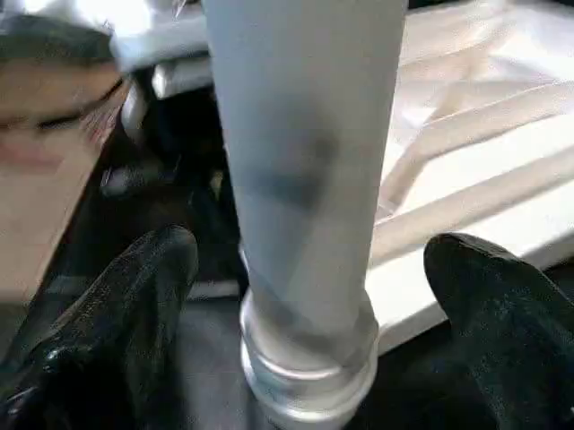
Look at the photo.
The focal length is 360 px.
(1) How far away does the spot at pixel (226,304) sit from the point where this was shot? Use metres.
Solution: About 0.254 m.
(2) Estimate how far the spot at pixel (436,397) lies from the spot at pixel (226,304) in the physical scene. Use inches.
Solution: It's about 5.7 in.
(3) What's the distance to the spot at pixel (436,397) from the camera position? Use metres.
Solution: Somewhere near 0.204 m.
